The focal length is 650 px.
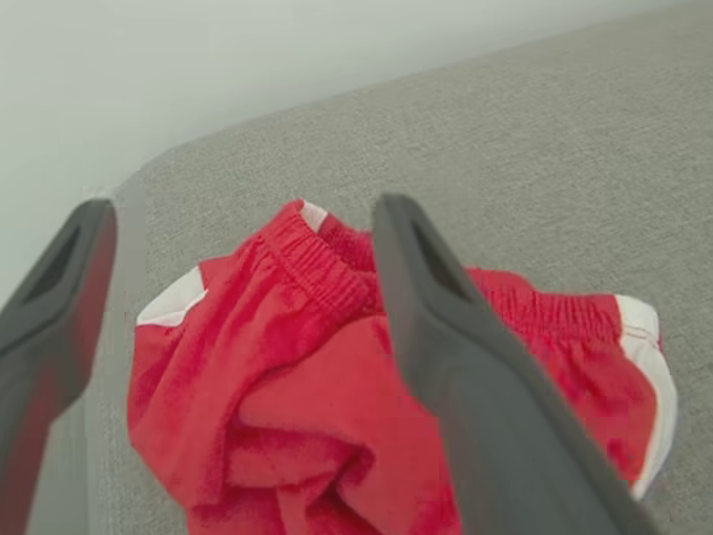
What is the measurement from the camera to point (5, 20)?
0.434m

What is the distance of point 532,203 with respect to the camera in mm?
325

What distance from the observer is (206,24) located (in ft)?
1.599

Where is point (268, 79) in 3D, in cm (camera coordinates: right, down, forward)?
(-7.2, -15.9, 53.9)

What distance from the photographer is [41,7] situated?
0.435 m

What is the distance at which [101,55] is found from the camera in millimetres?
482

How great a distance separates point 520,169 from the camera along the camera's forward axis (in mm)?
339

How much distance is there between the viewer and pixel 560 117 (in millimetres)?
361

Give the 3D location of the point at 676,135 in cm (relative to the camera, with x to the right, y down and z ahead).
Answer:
(15.1, -6.5, 34.6)

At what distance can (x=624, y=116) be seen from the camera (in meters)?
0.358

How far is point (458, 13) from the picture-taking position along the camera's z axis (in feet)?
1.766

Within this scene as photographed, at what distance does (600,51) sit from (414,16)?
182 millimetres

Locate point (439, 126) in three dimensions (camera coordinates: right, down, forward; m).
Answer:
(0.045, -0.077, 0.364)
